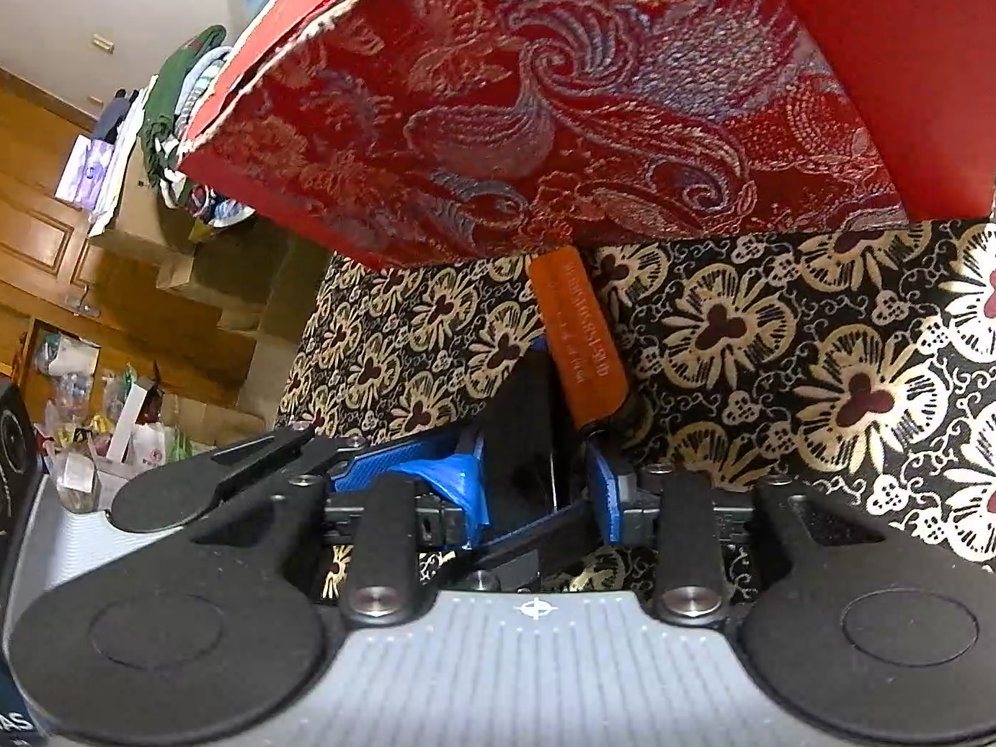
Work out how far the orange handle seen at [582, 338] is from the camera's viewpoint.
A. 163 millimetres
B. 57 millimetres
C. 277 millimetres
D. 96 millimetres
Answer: A
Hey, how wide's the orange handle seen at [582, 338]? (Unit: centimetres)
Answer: 2.0 centimetres
